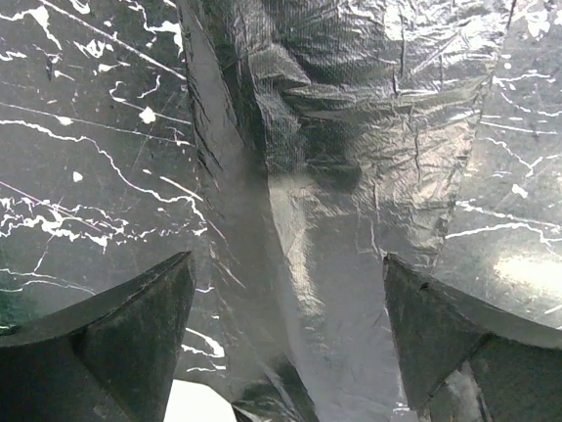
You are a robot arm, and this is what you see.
Query: Of pixel (302, 354) and pixel (145, 87), which sits deeper in the scene?
Result: pixel (302, 354)
Query: The black trash bags at (349, 122) — depth? I need it in centimetres.
Result: 15.7
Query: is the camera less than 15 cm away from pixel (499, 384)
Result: Yes.
Query: Is distance camera to pixel (330, 99) smaller than 11 cm?
Result: No.
